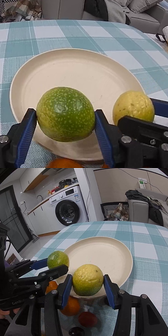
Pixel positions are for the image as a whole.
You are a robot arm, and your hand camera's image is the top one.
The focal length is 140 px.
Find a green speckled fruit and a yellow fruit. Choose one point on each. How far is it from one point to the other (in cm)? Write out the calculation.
Green speckled fruit: pixel (65, 114), depth ≈ 9.7 cm
Yellow fruit: pixel (133, 107), depth ≈ 11.7 cm
Difference across the image ≈ 6.4 cm
Depth difference = 11.7 - 9.7 = 2.0 cm
Total distance = sqrt(difference across the image^2 + depth difference^2) = sqrt(6.4^2 + 2.0^2) = 6.7 cm
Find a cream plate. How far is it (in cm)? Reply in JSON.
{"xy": [68, 72], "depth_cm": 24.2}
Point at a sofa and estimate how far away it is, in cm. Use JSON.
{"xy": [143, 21], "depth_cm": 111.2}
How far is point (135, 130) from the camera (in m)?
0.10
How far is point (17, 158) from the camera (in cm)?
6.7
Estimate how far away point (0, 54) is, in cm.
27.1
